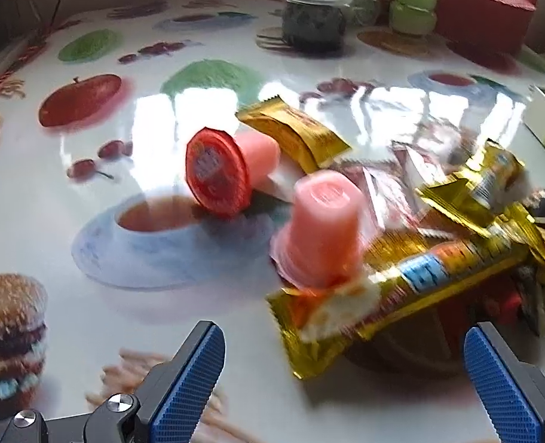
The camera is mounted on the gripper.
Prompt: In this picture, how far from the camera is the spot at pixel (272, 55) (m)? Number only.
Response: 0.323

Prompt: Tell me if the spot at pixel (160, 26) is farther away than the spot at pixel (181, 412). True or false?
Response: true

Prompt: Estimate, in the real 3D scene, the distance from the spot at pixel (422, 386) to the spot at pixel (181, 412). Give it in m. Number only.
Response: 0.101

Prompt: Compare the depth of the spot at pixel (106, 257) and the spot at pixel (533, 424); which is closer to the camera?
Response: spot at pixel (533, 424)

